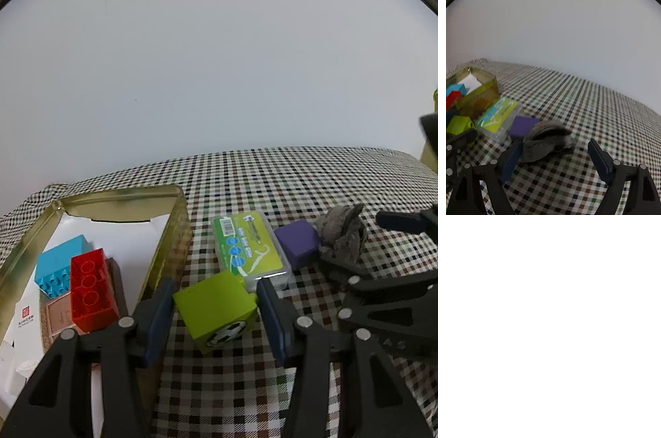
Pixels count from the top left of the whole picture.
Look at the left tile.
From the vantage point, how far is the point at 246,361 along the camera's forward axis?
10.8 cm

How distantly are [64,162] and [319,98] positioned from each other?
562mm

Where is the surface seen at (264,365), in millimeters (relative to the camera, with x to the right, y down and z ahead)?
(29, 92, 105)

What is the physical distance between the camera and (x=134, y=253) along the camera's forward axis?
18.7 cm

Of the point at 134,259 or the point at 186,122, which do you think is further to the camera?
the point at 186,122

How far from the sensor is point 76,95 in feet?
0.930

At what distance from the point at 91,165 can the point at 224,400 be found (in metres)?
0.471

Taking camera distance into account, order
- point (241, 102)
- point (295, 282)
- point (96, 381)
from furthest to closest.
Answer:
1. point (241, 102)
2. point (295, 282)
3. point (96, 381)

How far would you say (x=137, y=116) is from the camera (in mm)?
333

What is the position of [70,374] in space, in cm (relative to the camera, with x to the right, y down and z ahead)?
(-4.8, 5.0, 3.9)

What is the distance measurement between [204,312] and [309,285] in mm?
95

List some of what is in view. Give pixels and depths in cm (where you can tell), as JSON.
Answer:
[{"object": "lime-green cube", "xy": [216, 309], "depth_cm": 9.6}, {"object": "gold tin", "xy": [172, 242]}, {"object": "blue brick", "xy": [59, 260], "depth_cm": 14.6}, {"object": "purple cube", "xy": [298, 239]}, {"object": "red brick", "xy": [90, 289]}, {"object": "green label", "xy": [249, 247]}]

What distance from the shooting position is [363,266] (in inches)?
5.91

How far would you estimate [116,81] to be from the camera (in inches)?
11.02

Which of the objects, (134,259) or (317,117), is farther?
(317,117)

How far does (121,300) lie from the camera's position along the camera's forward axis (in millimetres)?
147

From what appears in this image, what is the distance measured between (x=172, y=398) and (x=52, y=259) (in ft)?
0.521

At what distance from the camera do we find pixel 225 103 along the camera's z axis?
1.056 feet
